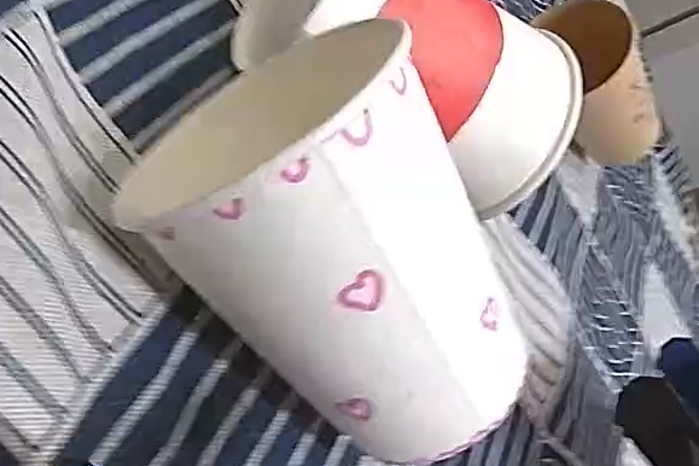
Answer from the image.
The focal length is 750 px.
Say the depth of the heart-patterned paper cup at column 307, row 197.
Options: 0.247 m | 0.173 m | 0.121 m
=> 0.121 m
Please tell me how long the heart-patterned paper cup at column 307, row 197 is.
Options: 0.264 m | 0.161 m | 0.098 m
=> 0.098 m
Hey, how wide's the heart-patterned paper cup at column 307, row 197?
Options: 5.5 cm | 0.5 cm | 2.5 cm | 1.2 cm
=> 5.5 cm
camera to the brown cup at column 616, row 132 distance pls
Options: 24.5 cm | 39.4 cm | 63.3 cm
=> 39.4 cm
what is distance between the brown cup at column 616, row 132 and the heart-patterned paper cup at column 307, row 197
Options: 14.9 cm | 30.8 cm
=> 30.8 cm
